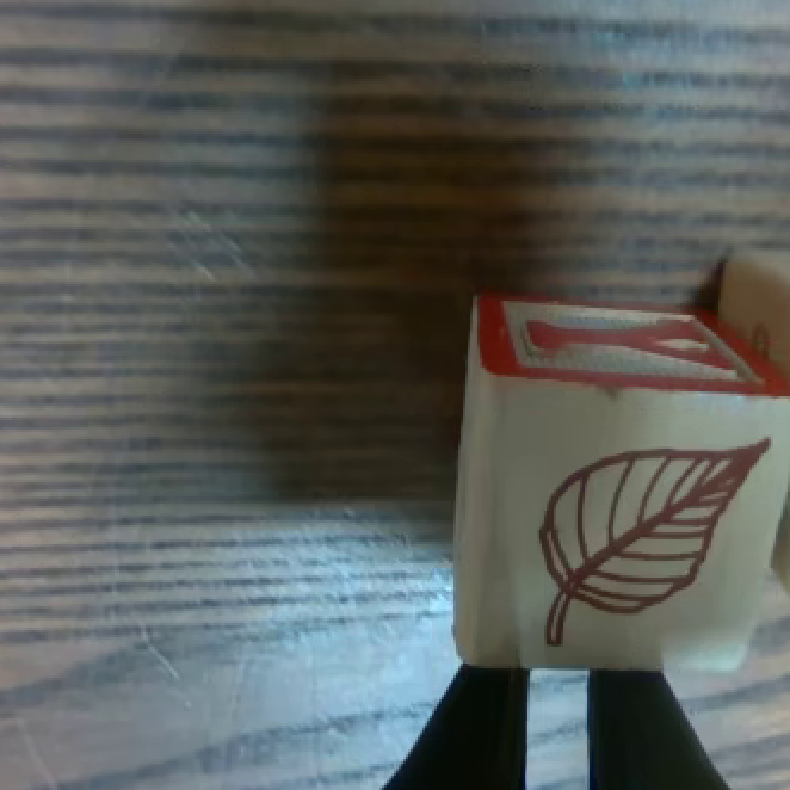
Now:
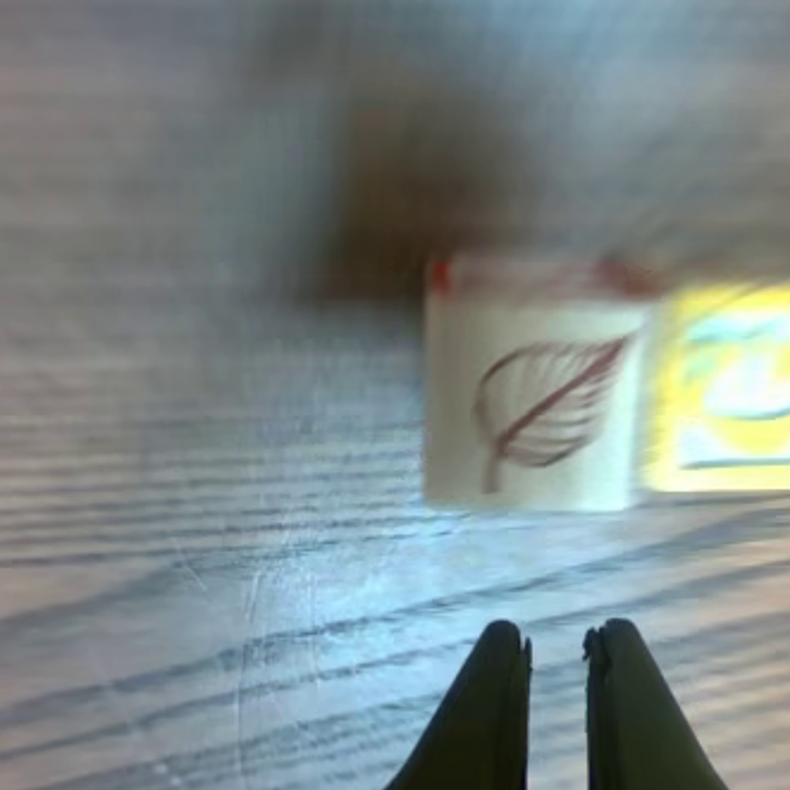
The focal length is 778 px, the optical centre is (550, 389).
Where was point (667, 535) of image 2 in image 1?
[767, 617]
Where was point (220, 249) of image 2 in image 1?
[194, 240]
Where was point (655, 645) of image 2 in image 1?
[736, 746]
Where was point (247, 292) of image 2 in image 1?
[230, 299]
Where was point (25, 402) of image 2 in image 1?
out of view
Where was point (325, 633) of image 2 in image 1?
[330, 730]
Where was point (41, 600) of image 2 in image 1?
out of view
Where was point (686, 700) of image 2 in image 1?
out of view
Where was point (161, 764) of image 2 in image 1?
out of view
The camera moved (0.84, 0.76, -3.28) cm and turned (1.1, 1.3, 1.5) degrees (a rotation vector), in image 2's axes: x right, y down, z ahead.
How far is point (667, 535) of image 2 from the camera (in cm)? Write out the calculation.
In image 1: (767, 617)
Lens distortion: small
With the camera's turn undone = (767, 617) rotated by (-1.1, -1.3, -1.5) degrees = (755, 626)
Disparity in y = 626 - 535 = 91 px
Pixels from centre = 626 - 389 = 237 px
Depth = (focal length * move down - pixels from centre * move ahead) / disparity = (778 * 0.76 - 237 * (-3.28)) / 91 = (591.28 - (-777.36)) / 91 = 1368.64 / 91 = 15.0 cm
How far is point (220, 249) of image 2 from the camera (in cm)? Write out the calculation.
In image 1: (194, 240)
Lens distortion: small
With the camera's turn undone = (194, 240) rotated by (-1.1, -1.3, -1.5) degrees = (170, 264)
Disparity in x = 170 - 220 = -50 px
Pixels from centre = 170 - 550 = -380 px
Depth = (focal length * move right - pixels from centre * move ahead) / disparity = (778 * 0.84 - (-380) * (-3.28)) / (-50) = (653.52 - 1246.4) / (-50) = -592.88 / (-50) = 11.9 cm
